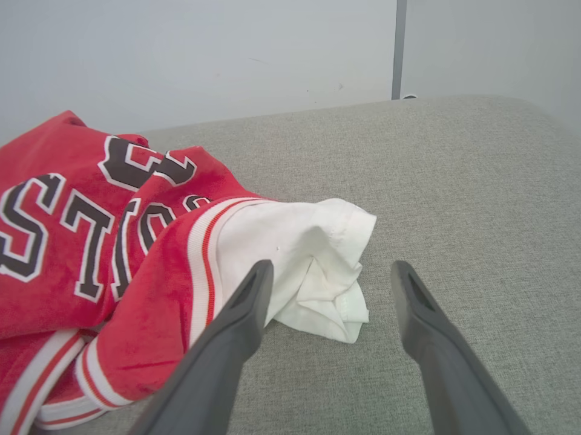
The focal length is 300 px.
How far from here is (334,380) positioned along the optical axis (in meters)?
0.165

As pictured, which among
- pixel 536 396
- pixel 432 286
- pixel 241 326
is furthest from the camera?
pixel 432 286

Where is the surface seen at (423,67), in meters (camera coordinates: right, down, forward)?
(0.270, -0.308, 0.582)

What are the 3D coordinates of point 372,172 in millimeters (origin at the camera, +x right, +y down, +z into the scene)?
(77, -42, 275)

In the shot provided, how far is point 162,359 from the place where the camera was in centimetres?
15.6

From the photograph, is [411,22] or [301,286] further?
[411,22]

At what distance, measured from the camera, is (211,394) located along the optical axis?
0.066m

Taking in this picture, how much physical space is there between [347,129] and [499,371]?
27.0cm

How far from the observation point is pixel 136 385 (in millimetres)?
159

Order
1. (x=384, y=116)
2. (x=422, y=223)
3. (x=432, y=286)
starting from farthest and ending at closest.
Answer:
(x=384, y=116), (x=422, y=223), (x=432, y=286)

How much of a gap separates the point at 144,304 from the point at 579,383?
229mm

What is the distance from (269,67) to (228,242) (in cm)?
47.5

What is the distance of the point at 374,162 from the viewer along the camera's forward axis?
0.286m

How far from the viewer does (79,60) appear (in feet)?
1.743

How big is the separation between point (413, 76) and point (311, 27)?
0.792 feet

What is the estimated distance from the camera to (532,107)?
347mm

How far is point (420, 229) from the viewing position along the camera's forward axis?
220 mm

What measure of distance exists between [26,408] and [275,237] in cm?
15.0

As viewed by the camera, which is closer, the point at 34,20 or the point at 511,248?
the point at 511,248

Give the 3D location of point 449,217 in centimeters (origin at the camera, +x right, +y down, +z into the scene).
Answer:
(12.5, 0.0, 22.4)

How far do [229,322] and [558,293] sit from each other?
205 millimetres

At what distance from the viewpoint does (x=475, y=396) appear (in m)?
0.057

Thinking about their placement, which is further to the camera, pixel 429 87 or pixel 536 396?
pixel 429 87
